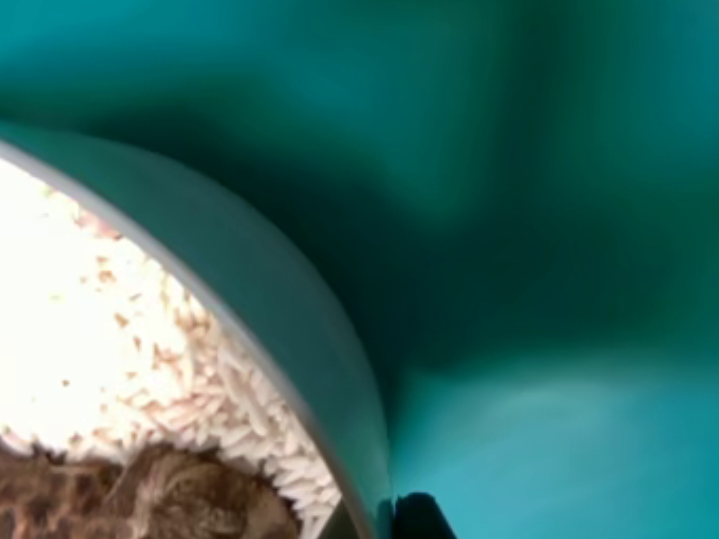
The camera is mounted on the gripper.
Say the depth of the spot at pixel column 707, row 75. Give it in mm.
90
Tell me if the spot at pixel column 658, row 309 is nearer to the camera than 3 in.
nope
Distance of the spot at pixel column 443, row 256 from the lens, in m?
0.11
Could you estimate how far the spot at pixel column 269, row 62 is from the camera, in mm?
109
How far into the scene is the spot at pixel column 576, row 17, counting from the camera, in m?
0.09
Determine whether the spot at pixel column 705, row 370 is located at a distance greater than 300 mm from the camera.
nope
